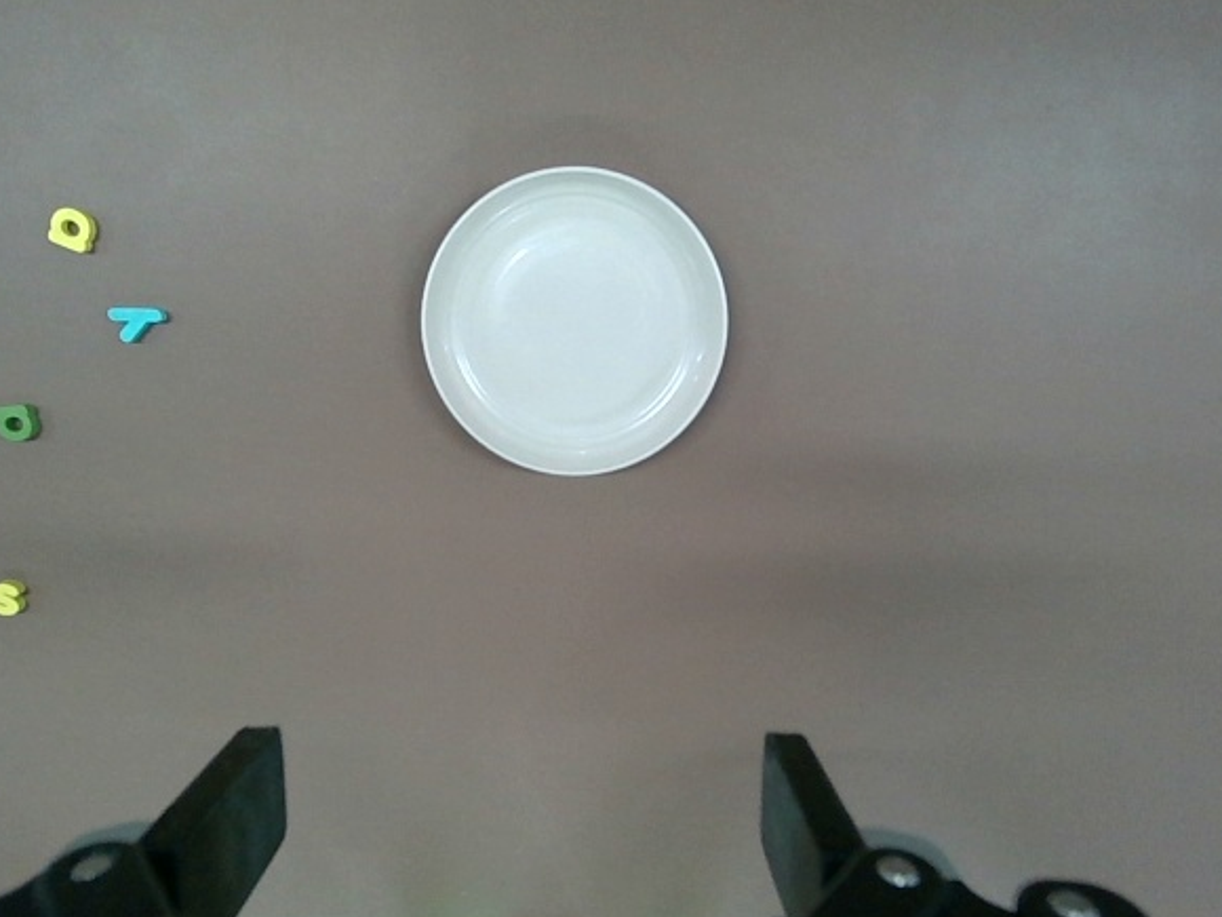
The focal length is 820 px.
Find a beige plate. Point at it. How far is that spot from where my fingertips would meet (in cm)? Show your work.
Where the fingertips would meet: pixel (531, 751), depth ≈ 16.4 cm
Beige plate: pixel (574, 317), depth ≈ 54.6 cm
Forward = object depth - fingertip depth = 54.6 - 16.4 = 38.2 cm
Right of the fingertips ≈ 0.4 cm
Down from the fingertips ≈ -15.1 cm
Straight-line distance = sqrt(forward^2 + right^2 + down^2) = sqrt(38.2^2 + 0.4^2 + (-15.1)^2) = 41.1 cm
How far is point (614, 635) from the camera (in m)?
0.603
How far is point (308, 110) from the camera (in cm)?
51.5
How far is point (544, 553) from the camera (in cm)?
58.8
